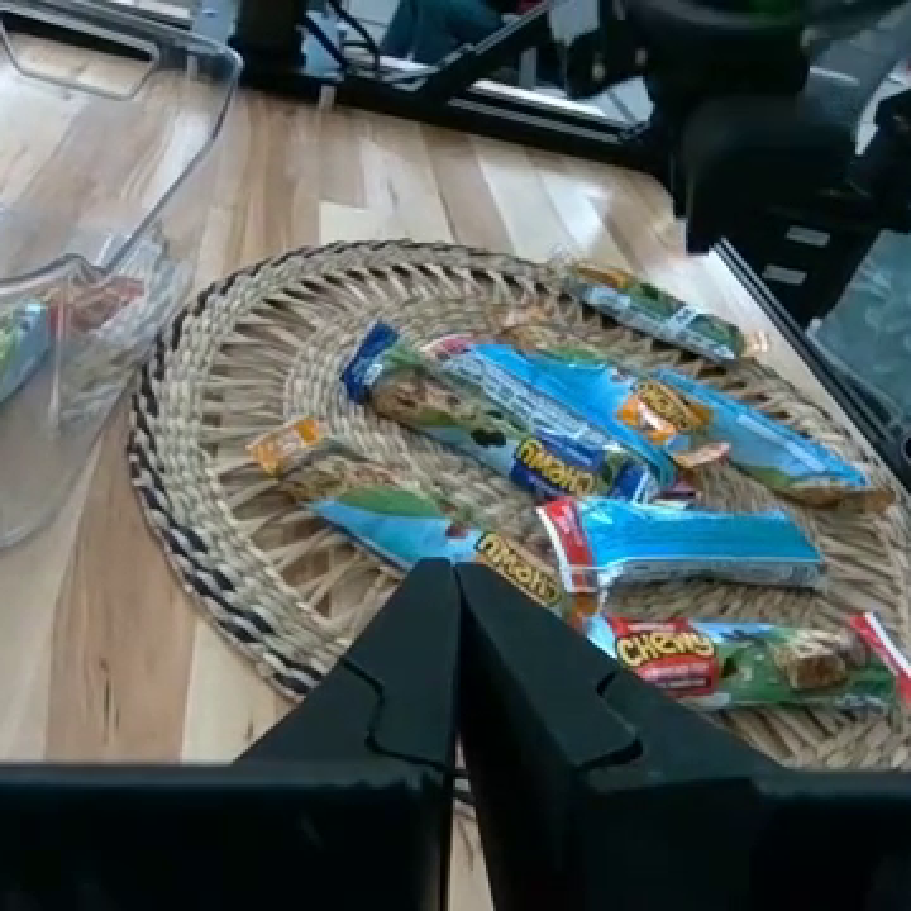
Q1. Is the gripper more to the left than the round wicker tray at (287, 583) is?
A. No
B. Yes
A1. A

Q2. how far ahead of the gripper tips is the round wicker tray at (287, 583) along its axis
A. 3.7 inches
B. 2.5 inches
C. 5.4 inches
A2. C

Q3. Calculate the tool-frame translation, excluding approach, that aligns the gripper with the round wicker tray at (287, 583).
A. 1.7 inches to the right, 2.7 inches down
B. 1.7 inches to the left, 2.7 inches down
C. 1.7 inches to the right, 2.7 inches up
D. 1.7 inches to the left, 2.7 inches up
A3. B

